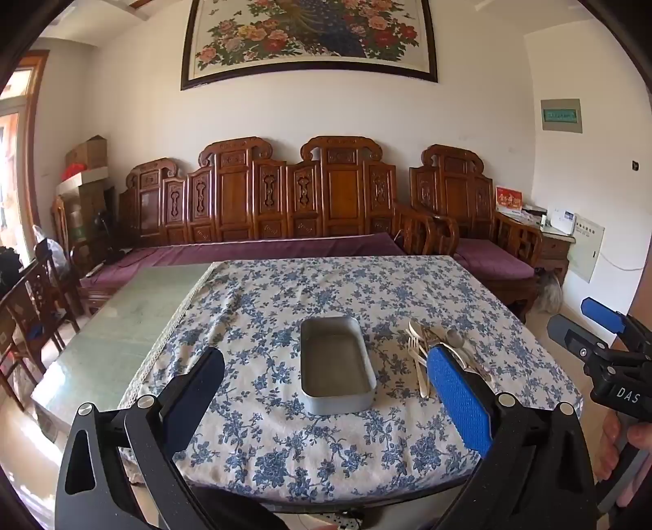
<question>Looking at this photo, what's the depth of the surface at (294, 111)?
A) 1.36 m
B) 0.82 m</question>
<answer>A)</answer>
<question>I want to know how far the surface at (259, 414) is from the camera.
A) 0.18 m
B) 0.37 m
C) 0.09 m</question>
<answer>B)</answer>
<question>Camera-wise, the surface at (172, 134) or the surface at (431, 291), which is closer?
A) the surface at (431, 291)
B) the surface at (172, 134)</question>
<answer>A)</answer>
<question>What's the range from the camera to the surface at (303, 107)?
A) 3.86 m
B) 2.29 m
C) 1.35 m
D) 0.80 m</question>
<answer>C)</answer>
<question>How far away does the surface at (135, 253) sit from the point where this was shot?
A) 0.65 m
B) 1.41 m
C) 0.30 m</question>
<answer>B)</answer>
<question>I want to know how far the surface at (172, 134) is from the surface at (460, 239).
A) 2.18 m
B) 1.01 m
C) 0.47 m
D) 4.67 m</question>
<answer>A)</answer>
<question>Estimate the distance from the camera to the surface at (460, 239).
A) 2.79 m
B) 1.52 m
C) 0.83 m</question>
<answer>B)</answer>
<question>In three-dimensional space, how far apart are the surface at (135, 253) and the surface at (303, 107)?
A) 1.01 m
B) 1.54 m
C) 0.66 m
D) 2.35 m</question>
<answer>B)</answer>
